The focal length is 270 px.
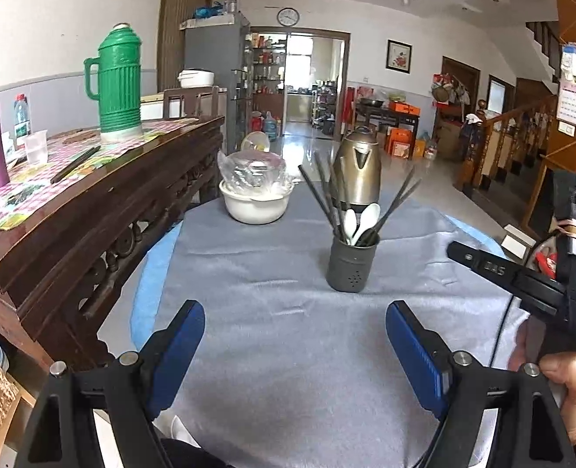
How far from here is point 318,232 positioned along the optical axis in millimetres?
617

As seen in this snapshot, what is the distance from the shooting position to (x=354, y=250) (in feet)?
1.33

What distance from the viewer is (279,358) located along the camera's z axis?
1.092ft

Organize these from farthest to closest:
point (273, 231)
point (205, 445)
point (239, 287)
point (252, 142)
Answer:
point (252, 142)
point (273, 231)
point (239, 287)
point (205, 445)

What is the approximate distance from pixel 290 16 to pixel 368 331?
189.16 inches

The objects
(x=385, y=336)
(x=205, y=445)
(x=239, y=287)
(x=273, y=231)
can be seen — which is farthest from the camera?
(x=273, y=231)

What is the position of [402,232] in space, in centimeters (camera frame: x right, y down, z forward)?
(29.1, -0.3, 64.4)

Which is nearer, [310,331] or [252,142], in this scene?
[310,331]

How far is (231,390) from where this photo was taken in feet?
0.94

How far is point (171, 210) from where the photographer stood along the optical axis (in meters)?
0.62

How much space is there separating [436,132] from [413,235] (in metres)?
4.75

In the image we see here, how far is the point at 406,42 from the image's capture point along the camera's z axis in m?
3.46

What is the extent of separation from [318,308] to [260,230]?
0.26m

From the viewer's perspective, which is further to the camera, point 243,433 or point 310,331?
point 310,331

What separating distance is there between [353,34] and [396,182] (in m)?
2.87

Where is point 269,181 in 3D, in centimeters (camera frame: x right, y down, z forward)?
(-4.0, -11.5, 58.3)

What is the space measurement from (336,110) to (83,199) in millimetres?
4619

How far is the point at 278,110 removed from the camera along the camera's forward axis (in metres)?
4.28

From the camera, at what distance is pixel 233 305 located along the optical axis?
0.41m

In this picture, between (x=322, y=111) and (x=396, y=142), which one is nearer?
(x=396, y=142)

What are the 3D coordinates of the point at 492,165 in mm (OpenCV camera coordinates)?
(2503, -832, 2521)

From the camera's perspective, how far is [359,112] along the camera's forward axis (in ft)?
12.99

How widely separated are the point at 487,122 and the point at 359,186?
2.87 metres
